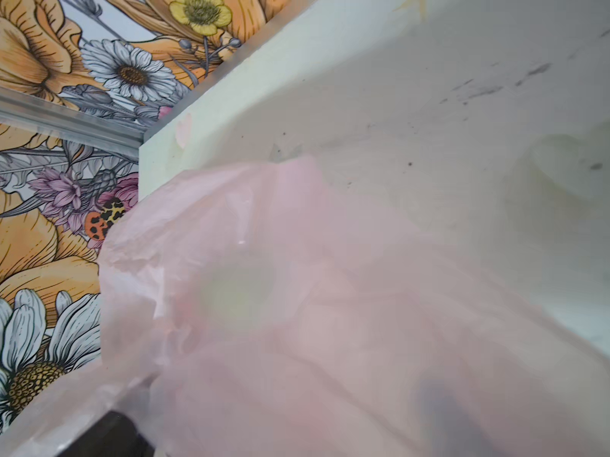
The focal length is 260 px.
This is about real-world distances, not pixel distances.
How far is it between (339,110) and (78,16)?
31.9cm

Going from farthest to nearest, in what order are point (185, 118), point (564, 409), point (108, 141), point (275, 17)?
point (108, 141), point (185, 118), point (275, 17), point (564, 409)

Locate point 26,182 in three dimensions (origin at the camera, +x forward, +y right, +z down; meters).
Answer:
(0.420, -0.481, -0.075)

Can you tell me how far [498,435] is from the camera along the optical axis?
0.13 m

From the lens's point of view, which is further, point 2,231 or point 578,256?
point 2,231

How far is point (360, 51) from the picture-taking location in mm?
208

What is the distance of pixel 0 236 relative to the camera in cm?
38.8

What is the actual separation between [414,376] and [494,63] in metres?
0.17

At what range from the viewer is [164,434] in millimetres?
89

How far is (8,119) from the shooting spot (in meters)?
0.41

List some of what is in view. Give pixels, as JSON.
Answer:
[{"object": "bag", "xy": [327, 316]}]

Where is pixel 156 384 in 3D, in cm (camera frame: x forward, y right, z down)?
(8.4, -5.2, 5.1)

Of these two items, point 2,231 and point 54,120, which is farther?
point 54,120

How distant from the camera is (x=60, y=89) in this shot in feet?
1.32

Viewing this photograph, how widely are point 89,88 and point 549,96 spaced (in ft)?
1.84

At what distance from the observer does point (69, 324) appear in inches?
17.40

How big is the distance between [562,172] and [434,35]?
10.8 centimetres

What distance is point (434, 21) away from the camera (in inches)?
6.93
